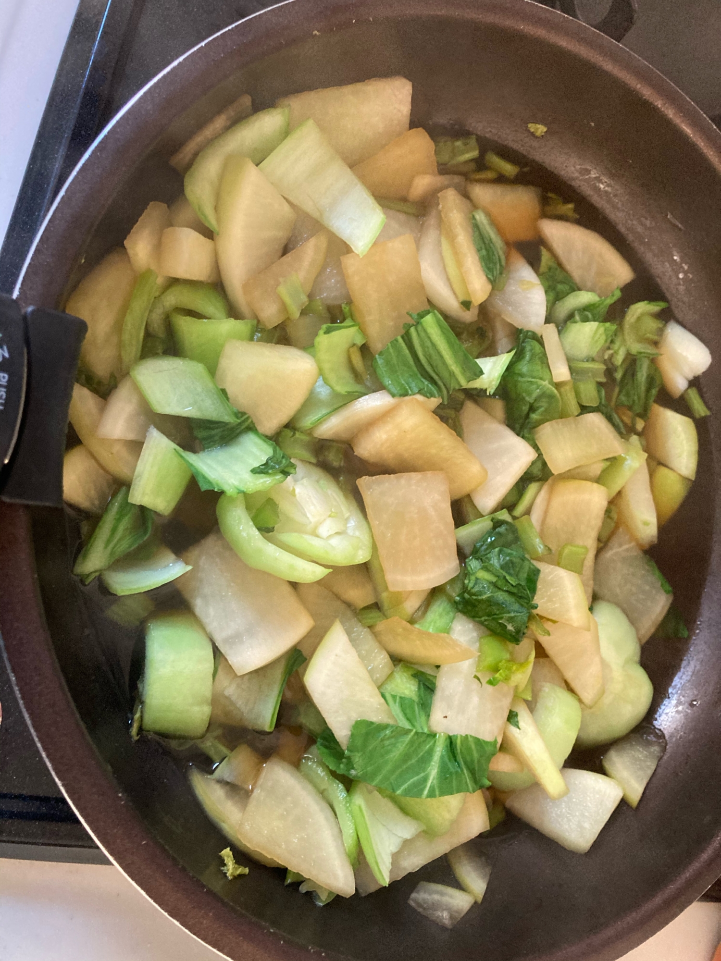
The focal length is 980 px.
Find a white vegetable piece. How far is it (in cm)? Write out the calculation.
Pixel: (241, 605)
Opposite edges: (188, 549), (284, 650)
Size in the image = √((284 − 188)² + (650 − 549)²) = 139 px
Physical size ≈ 4.4 cm
Distance from the camera = focal length × physical size / size in the image = 980 × 4.4 / 139 = 31.0 cm
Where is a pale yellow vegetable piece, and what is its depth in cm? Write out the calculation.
Pixel: (248, 227)
Opposite edges: (242, 315), (252, 161)
Size in the image = √((252 − 242)² + (315 − 161)²) = 154 px
Physical size ≈ 4.9 cm
Distance from the camera = focal length × physical size / size in the image = 980 × 4.9 / 154 = 31.2 cm
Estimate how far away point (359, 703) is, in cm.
31.3
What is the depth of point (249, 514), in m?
0.303
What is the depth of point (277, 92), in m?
0.308
